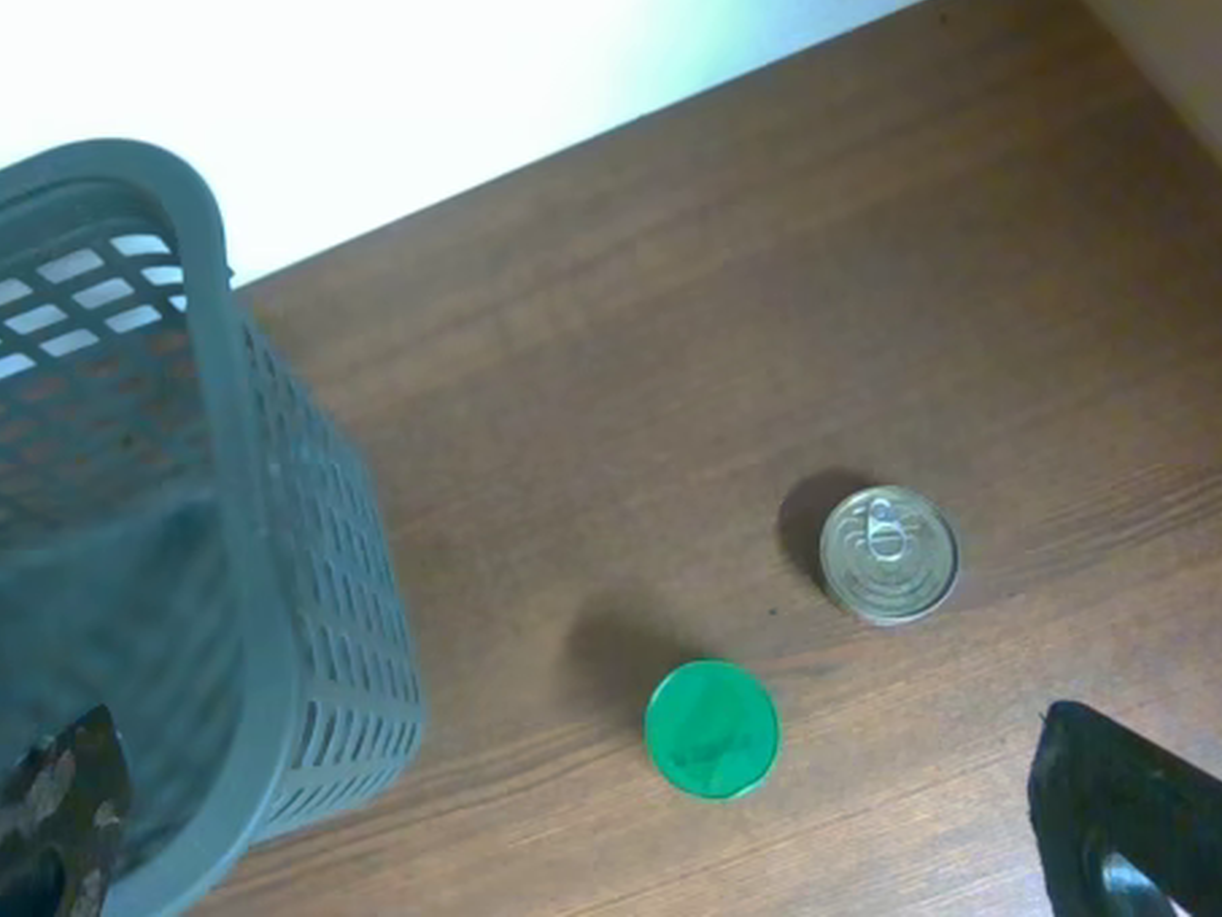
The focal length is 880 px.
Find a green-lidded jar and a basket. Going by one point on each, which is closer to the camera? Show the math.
Green-lidded jar: pixel (710, 710), depth ~ 42.9 cm
Basket: pixel (57, 527), depth ~ 58.3 cm
Comparison: 42.9 < 58.3
Answer: green-lidded jar
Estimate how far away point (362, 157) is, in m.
0.609
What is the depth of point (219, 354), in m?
0.318
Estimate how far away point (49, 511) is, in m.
0.569
